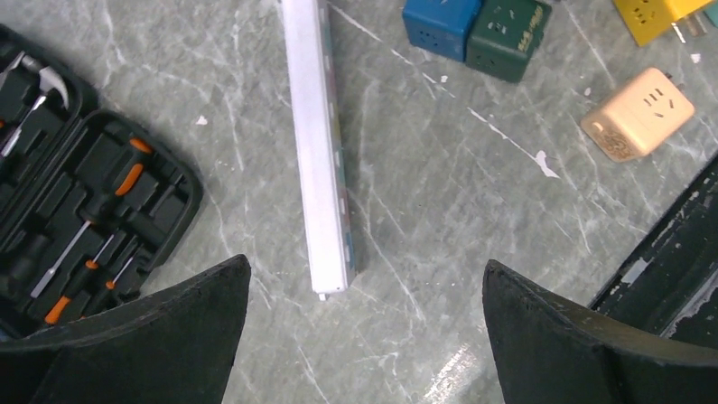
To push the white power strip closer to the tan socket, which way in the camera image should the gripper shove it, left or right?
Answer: right
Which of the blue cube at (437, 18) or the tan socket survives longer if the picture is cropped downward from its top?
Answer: the tan socket
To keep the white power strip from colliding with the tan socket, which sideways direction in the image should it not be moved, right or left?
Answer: right
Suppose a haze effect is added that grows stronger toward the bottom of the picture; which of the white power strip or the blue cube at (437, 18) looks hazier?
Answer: the white power strip
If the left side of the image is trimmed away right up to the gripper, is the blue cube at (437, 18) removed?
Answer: no
